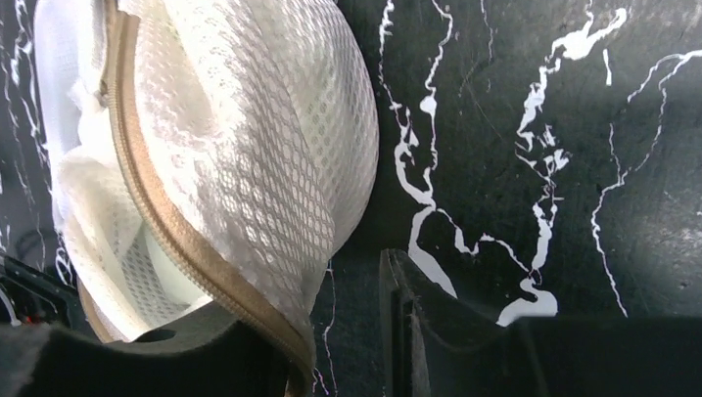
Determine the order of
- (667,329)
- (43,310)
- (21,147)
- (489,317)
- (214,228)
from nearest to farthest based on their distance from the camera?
(667,329)
(214,228)
(489,317)
(21,147)
(43,310)

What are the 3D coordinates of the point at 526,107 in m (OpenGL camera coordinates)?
(0.063, 0.033, -0.152)

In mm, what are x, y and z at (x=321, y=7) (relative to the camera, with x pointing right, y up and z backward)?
(-10, 67, -149)

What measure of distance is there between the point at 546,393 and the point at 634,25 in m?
0.140

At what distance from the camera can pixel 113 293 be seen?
0.186 meters

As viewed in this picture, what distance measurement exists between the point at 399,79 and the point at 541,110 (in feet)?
0.189

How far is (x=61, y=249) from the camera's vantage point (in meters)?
0.379

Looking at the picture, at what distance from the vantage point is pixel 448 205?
0.577 ft

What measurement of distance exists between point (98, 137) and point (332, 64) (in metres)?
0.121

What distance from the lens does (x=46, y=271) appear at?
40.6 cm

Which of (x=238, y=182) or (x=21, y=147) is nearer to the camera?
(x=238, y=182)

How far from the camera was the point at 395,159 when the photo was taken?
18.5 cm

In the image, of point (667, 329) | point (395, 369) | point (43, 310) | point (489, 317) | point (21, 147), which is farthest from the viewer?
point (43, 310)

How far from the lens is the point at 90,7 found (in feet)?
0.711

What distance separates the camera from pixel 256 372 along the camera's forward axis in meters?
0.086

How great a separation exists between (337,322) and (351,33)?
14.1cm

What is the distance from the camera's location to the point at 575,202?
150mm

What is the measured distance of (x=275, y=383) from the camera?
0.337 ft

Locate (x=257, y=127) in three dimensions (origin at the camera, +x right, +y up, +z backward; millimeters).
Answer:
(-22, 17, -101)

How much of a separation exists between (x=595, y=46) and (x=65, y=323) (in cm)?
48.0

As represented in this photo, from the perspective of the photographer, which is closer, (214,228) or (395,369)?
(214,228)

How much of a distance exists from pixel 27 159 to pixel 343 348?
0.335m

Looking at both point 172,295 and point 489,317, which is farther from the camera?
point 172,295
